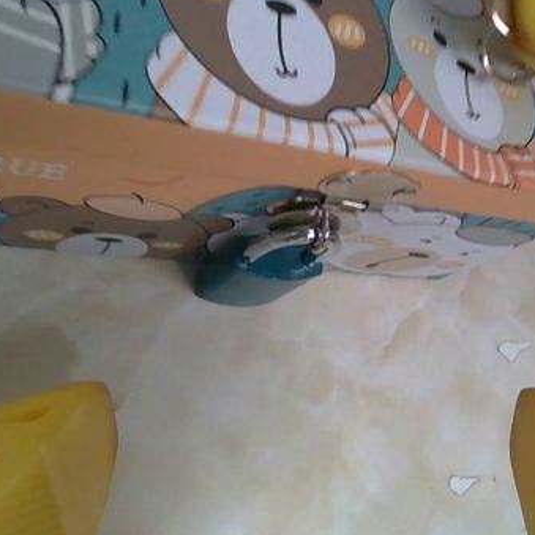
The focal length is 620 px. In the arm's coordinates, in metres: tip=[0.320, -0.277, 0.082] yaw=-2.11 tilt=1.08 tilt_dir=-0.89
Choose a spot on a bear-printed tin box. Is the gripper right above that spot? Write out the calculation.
Bear-printed tin box: at (152, 27)
Spot straight below the gripper: (158, 459)
Gap right in the image ≈ -0.036 m
Gap up in the image ≈ 0.054 m
Image right, in the arm's axes = (cos(yaw), sin(yaw)) = (cos(-2.11), sin(-2.11)) = (-0.513, -0.858)
Image up, in the arm's axes = (-sin(yaw), cos(yaw)) = (0.858, -0.513)
Move = gap right × image right + gap up × image up = -0.036 × (-0.513, -0.858) + 0.054 × (0.858, -0.513) = (0.065, 0.003) m
Goal = tip + move = (0.320, -0.277) + (0.065, 0.003) = (0.385, -0.274) m
Distance to move = √(0.065² + 0.003²) = 0.065 m
Lined up (within 0.02 m)? 0.065 ≥ 0.02, so no
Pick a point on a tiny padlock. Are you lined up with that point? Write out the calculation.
Tiny padlock: at (258, 265)
Spot straight below the gripper: (158, 459)
Gap right in the image ≈ 0.010 m
Gap up in the image ≈ 0.042 m
Image right, in the arm's axes = (cos(yaw), sin(yaw)) = (cos(-2.11), sin(-2.11)) = (-0.513, -0.858)
Image up, in the arm's axes = (-sin(yaw), cos(yaw)) = (0.858, -0.513)
Move = gap right × image right + gap up × image up = 0.010 × (-0.513, -0.858) + 0.042 × (0.858, -0.513) = (0.031, -0.030) m
Goal = tip + move = (0.320, -0.277) + (0.031, -0.030) = (0.351, -0.307) m
Distance to move = √(0.031² + (-0.030)²) = 0.043 m
Lined up (within 0.02 m)? 0.043 ≥ 0.02, so no
